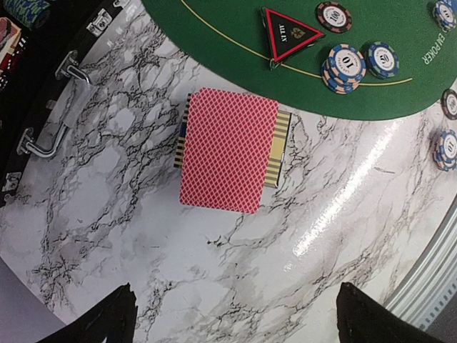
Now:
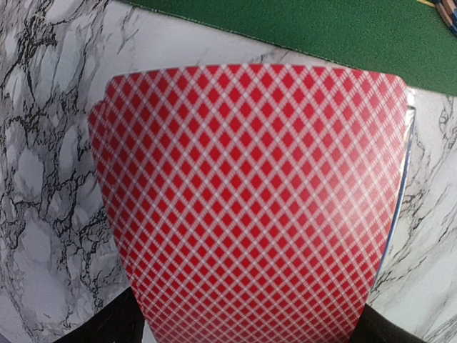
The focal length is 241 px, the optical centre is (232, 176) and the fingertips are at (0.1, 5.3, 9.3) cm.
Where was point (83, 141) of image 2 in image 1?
[164, 110]
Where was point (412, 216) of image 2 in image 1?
[303, 167]
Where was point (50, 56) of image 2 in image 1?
[154, 70]
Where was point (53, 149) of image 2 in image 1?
[144, 111]
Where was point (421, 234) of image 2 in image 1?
[311, 179]
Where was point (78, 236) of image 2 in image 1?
[142, 155]
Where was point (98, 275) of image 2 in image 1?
[144, 179]
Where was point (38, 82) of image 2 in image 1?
[145, 79]
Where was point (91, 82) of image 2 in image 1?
[174, 88]
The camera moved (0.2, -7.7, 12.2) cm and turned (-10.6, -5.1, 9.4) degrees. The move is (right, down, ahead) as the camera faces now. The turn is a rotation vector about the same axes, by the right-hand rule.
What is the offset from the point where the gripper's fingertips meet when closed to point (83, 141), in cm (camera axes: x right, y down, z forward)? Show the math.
In image 1: (164, 110)
Lens distortion: too large to triangulate
Depth by eye ~ 8.4 cm
Right of the camera ~ -6.0 cm
Down from the camera ~ -1.4 cm
From the fingertips = (right, down, depth) - fingertips = (-6.0, -1.4, 8.4) - (0.1, 5.3, 9.3) = (-6.1, -6.7, -0.9) cm
Would the fingertips close on that exact spot? no
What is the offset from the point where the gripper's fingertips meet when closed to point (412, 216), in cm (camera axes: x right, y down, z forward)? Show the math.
In image 1: (303, 167)
Lens distortion: too large to triangulate
Depth by eye ~ 8.3 cm
Right of the camera ~ 7.7 cm
Down from the camera ~ 1.7 cm
From the fingertips = (right, down, depth) - fingertips = (7.7, 1.7, 8.3) - (0.1, 5.3, 9.3) = (7.6, -3.6, -1.0) cm
Would the fingertips close on that exact spot? no
